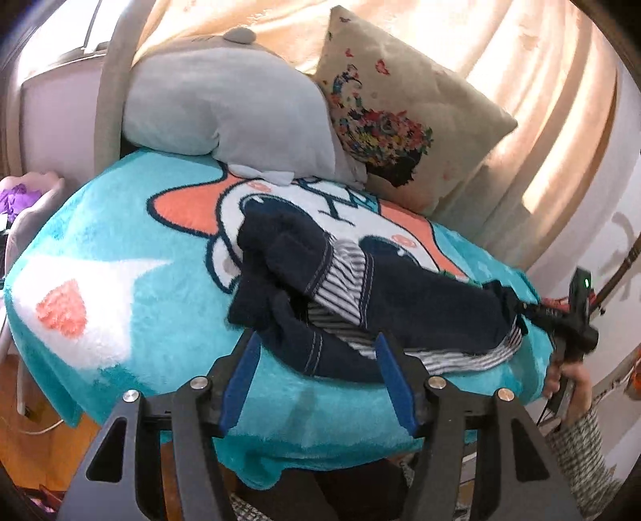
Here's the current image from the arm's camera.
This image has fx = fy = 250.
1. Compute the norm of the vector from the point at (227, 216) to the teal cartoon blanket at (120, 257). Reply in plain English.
About 12.5 cm.
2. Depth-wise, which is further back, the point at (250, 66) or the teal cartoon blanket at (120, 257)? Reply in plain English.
It's the point at (250, 66).
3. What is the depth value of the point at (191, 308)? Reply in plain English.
16.9 cm from the camera.
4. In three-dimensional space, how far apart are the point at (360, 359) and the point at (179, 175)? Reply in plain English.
It comes to 31.0 cm.
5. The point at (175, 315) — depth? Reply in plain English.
Roughly 15.8 cm from the viewpoint.
